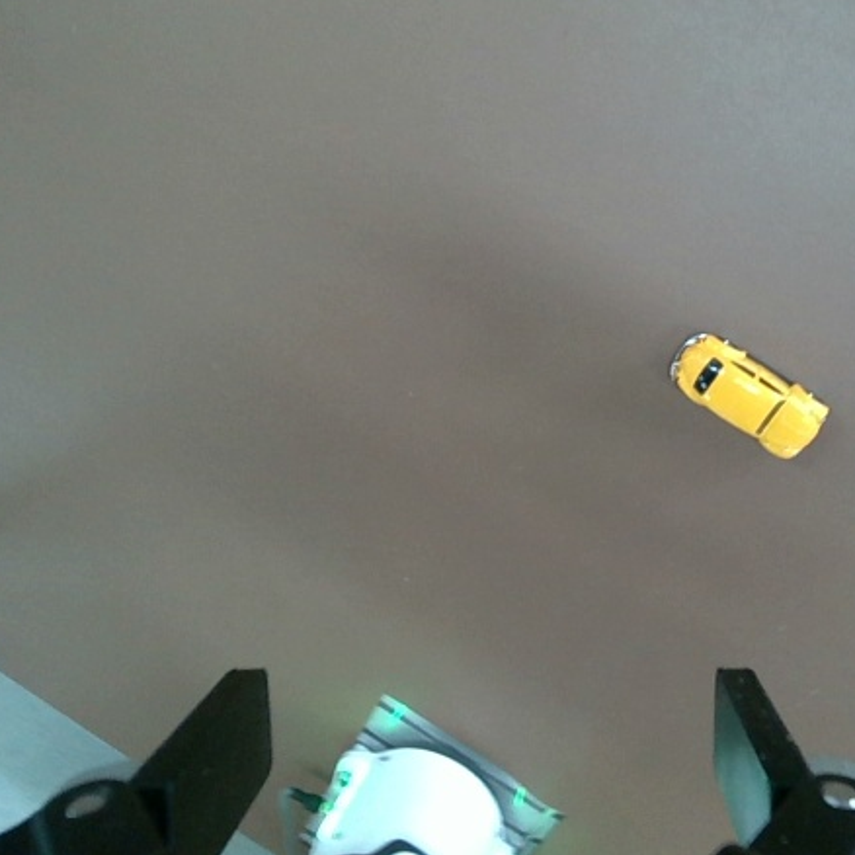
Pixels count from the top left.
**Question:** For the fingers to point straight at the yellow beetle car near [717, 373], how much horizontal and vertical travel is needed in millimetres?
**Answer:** right by 125 millimetres and up by 48 millimetres

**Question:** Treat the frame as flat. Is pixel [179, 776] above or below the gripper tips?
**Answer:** below

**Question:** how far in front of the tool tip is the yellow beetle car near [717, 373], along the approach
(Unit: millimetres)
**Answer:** 343 millimetres

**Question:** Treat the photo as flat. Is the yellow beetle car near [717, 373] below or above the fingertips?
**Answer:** above

